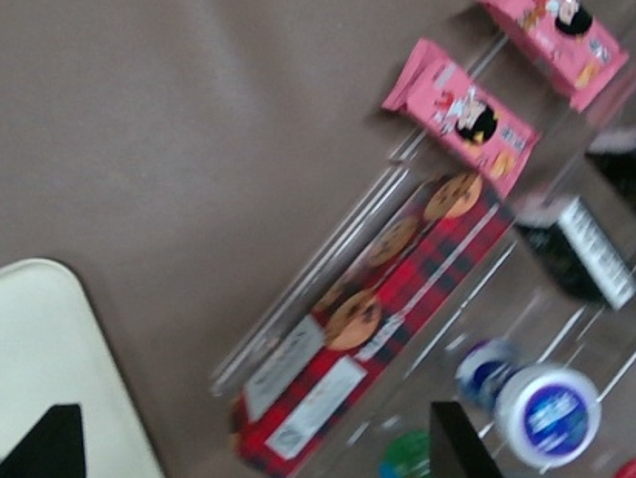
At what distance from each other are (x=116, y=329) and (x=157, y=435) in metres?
0.093

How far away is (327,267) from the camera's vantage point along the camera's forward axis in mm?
491

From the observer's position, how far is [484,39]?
0.496m

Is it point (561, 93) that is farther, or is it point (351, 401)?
point (561, 93)

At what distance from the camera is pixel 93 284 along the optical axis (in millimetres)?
464

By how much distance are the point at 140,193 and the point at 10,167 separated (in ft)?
0.332

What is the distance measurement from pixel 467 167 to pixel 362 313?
0.169m

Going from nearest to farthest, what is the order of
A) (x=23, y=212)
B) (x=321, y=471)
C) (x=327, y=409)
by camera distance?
(x=327, y=409) → (x=23, y=212) → (x=321, y=471)

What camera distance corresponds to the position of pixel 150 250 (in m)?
0.469

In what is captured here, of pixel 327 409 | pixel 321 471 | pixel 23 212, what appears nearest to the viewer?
pixel 327 409

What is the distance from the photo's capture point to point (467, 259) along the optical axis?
1.295 ft

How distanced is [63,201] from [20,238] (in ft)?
0.143

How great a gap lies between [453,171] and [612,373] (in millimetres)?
230

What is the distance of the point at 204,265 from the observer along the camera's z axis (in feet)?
1.565

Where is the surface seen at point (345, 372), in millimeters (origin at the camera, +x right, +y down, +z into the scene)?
(18, 85, 388)

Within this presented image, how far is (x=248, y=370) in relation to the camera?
19.20 inches

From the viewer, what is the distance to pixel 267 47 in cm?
46.9

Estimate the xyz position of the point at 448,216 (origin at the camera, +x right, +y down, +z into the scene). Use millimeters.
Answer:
(85, -15, 389)

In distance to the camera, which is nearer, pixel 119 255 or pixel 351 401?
pixel 351 401

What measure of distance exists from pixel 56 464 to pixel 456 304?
0.405 m

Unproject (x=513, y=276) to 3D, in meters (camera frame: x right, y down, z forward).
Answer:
(0.165, 0.031, 0.508)

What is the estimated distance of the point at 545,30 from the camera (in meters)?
0.437
